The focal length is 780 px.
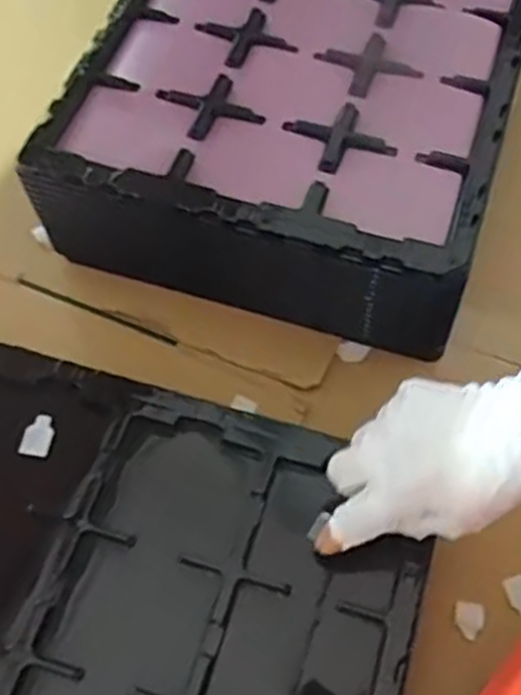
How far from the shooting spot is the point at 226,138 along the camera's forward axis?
1.922ft

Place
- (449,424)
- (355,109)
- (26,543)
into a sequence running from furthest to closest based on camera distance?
(355,109) > (26,543) > (449,424)

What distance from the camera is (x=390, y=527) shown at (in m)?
0.454

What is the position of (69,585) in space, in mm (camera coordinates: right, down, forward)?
(-119, 148, 497)

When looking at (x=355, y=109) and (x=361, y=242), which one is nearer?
(x=361, y=242)

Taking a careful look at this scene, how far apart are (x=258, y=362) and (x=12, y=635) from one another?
25.8cm

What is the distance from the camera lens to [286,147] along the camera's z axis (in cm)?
58.1

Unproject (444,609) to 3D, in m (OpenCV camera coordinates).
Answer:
(0.126, 0.179, 0.532)

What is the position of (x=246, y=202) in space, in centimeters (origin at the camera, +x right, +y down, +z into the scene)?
(-1.0, -10.4, 55.7)

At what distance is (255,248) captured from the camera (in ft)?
1.834

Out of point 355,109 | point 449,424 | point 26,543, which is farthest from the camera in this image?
point 355,109

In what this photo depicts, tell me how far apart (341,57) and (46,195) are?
257mm

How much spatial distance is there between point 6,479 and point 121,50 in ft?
1.130

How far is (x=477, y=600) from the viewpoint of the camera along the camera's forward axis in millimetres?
536

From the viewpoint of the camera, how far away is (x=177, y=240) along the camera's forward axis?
0.585 metres

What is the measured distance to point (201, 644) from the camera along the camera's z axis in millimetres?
482

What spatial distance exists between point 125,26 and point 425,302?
333 mm

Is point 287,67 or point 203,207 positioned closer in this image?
point 203,207

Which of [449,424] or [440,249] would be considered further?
[440,249]

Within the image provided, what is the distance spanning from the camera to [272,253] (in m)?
0.558

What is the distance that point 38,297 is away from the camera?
65.6 cm

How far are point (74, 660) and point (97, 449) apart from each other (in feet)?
0.432

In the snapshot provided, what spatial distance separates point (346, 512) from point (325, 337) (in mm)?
194
